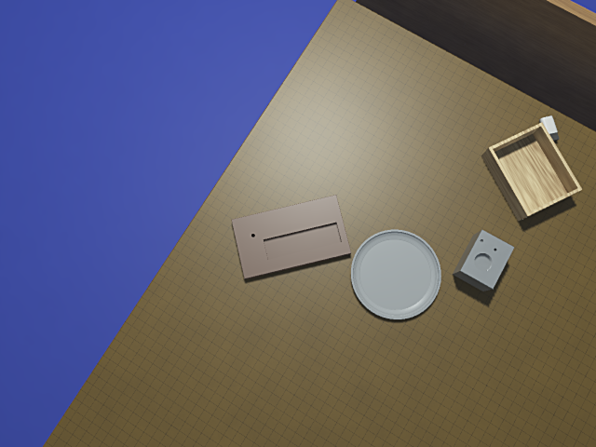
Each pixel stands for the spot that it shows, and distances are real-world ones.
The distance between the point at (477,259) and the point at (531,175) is 7.7 in.
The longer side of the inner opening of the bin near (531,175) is 4.8 in.
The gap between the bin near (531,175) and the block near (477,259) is 2.4 in.
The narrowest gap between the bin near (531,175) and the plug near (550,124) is 0.4 in.
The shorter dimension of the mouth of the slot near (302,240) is 1.4 in.
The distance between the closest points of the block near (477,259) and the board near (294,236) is 7.0 in.
